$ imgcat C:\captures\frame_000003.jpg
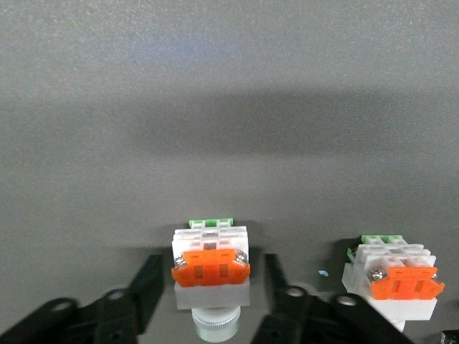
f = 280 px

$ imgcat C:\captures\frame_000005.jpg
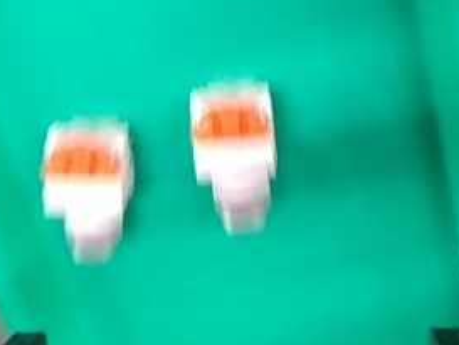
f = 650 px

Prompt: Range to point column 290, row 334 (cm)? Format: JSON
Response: {"value_cm": 37.8}

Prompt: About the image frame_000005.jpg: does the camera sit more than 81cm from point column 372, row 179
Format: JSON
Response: {"value": false}

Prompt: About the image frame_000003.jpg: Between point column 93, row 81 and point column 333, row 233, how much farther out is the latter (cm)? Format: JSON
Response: {"value_cm": 3.4}

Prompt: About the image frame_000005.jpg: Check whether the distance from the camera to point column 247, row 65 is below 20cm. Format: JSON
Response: {"value": false}

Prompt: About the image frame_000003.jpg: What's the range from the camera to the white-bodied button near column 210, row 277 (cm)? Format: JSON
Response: {"value_cm": 13.2}

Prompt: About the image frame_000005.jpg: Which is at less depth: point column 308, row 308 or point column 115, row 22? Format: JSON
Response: {"value": "point column 115, row 22"}

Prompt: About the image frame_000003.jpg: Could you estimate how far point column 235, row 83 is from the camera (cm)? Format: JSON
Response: {"value_cm": 12.9}

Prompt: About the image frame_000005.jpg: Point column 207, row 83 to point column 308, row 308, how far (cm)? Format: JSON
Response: {"value_cm": 14.1}

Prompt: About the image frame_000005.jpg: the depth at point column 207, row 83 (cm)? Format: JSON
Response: {"value_cm": 32.4}

